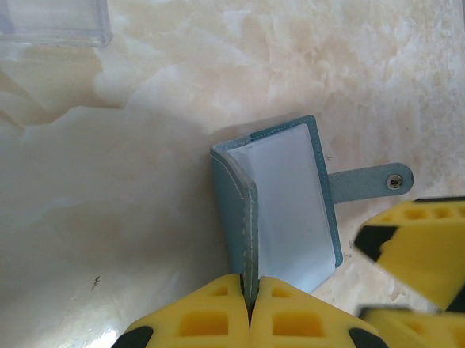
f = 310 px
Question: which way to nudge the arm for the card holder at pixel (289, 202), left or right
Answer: Right

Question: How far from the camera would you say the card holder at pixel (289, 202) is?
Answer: 16.2 cm

